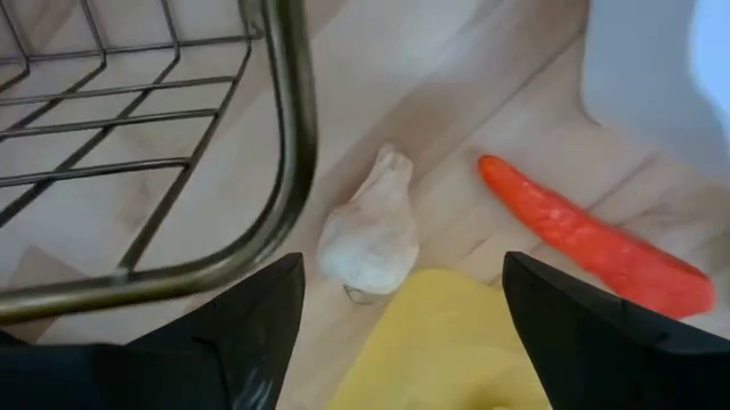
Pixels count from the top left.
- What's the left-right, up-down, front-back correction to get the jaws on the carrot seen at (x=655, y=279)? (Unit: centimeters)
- Right: 13.2 centimeters, then down: 4.2 centimeters, then forward: 6.3 centimeters.
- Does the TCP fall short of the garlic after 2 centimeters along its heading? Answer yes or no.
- Yes.
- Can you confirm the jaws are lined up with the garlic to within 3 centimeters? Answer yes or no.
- Yes.
